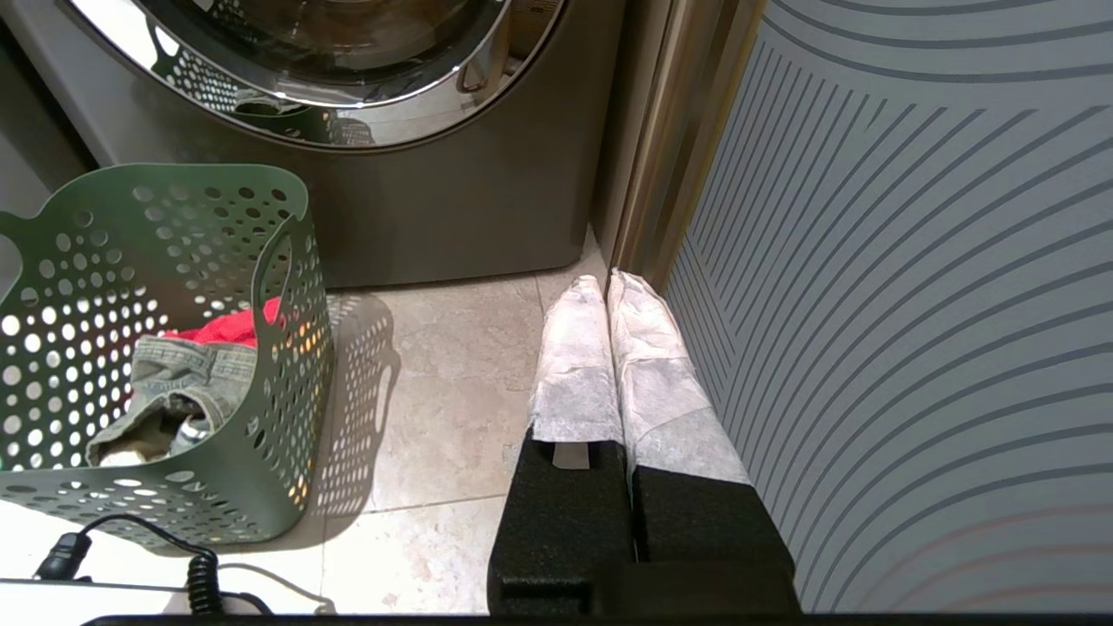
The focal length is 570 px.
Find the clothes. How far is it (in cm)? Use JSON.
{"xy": [192, 365], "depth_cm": 63.5}
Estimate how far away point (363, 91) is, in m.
0.679
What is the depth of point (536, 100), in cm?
73.0
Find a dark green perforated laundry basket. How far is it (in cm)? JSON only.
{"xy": [175, 227], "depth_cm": 71.4}
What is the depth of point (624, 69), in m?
0.777
